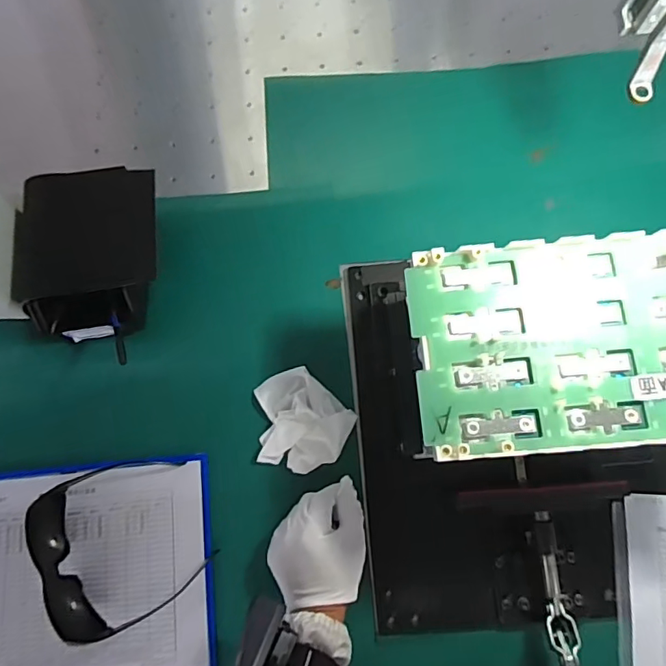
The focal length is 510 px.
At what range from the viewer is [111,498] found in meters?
0.558

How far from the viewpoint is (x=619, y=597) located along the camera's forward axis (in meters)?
0.521

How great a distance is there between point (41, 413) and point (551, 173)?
69.3 cm

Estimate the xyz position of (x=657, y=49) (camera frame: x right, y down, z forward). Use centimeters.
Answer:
(25.9, -22.6, 40.6)

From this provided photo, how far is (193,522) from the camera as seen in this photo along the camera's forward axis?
0.548 m

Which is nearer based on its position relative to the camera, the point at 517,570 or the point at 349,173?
the point at 517,570

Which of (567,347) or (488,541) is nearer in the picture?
(567,347)

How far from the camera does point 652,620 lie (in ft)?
1.681

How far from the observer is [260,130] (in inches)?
26.53

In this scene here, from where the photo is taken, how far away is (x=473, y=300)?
1.428ft

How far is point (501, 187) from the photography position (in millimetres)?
678

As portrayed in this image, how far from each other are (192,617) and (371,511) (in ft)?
0.692

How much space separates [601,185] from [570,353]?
348 mm

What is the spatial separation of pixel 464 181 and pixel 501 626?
528 mm

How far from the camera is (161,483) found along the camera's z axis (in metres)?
0.558

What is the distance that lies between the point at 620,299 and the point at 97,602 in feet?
1.916

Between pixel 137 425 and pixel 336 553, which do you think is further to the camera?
pixel 137 425

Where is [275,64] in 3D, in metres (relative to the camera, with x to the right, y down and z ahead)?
(-0.076, -0.358, 0.684)

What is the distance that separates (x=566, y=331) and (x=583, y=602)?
0.291 meters

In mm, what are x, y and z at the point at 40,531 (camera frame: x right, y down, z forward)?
(-291, 197, 511)

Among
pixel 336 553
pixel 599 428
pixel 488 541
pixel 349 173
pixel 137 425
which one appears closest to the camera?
pixel 599 428

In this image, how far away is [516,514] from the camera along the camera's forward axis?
0.537 metres

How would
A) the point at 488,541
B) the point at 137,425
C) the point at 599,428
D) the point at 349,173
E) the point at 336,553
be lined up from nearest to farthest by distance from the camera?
the point at 599,428, the point at 336,553, the point at 488,541, the point at 137,425, the point at 349,173
